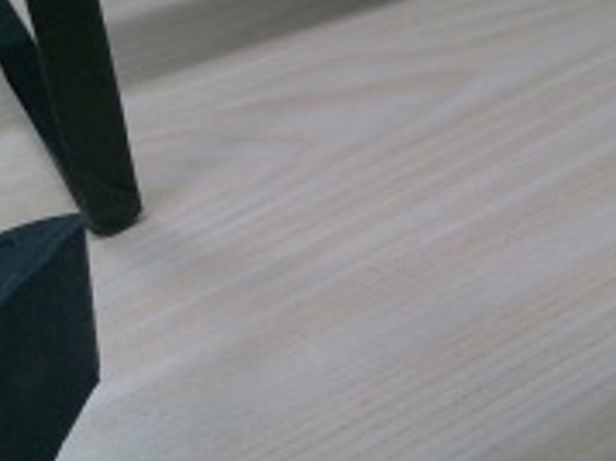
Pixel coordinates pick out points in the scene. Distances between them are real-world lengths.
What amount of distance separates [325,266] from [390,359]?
2.4cm

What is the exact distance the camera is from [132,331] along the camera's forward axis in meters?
0.13

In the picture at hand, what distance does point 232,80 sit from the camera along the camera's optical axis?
185 millimetres

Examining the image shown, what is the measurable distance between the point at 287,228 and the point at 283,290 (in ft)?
0.05

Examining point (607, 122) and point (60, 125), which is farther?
point (607, 122)

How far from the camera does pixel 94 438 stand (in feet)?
0.37

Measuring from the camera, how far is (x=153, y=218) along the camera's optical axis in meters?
0.15

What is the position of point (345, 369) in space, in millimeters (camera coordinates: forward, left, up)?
(120, -6, -22)

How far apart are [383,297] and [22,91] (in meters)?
0.10

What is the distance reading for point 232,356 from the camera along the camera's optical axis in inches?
4.82

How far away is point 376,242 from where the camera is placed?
5.54 inches

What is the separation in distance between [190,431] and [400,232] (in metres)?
0.06

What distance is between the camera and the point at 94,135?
125mm

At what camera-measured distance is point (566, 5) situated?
0.21 metres

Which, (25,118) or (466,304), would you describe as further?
(25,118)

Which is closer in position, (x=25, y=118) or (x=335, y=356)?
(x=335, y=356)

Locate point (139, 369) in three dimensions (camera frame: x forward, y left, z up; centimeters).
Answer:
(12.1, 2.7, -2.2)

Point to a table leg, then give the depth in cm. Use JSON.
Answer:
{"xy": [63, 29], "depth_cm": 11.0}
